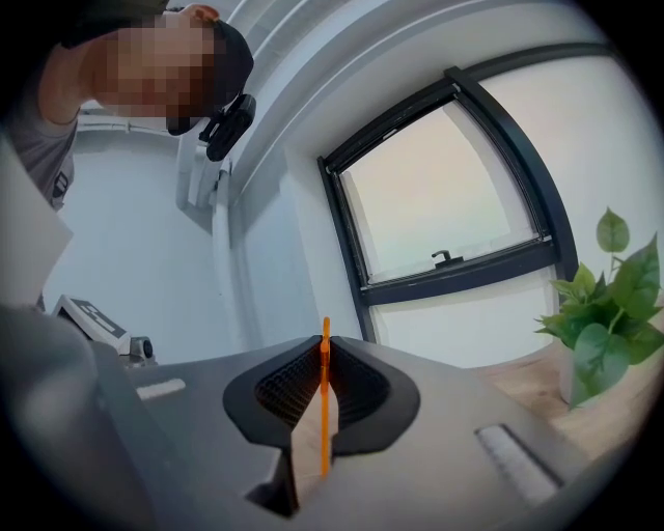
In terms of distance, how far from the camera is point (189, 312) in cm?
99.3

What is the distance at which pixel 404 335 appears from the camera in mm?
674

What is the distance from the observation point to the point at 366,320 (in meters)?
0.74

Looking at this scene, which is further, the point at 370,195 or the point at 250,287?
the point at 250,287

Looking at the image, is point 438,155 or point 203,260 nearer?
point 438,155

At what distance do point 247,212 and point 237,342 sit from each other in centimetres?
92.8

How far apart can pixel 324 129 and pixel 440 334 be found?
44.61 inches

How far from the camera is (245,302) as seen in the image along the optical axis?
1098 mm

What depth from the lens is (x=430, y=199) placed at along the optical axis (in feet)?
1.90

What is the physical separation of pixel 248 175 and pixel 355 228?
0.97 meters

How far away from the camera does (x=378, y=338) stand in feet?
2.49

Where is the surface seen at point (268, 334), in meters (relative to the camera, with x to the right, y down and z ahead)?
(-0.431, 0.491, 0.976)

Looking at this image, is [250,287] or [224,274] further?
[250,287]

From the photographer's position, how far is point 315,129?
2.181ft

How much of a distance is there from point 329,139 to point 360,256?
68.7 cm

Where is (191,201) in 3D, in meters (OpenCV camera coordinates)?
(-1.338, -0.584, 1.151)

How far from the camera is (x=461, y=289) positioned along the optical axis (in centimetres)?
49.0

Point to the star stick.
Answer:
(324, 415)
